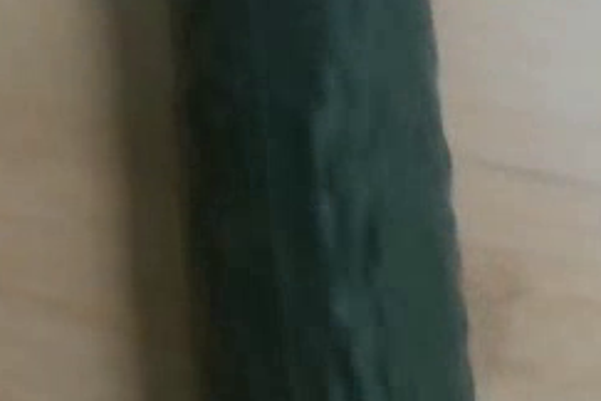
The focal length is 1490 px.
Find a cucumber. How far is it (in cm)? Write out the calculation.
Location: (320, 221)
Opposite edges: (199, 283), (457, 254)
Span in the image = √((457 − 199)² + (283 − 254)²) = 260 px
Actual span ≈ 3.3 cm
Distance from the camera = focal length × actual span ÷ span in the image = 1490 × 3.3 ÷ 260 = 18.9 cm
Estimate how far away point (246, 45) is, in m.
0.20
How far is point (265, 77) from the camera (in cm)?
19.4
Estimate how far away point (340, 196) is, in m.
0.19
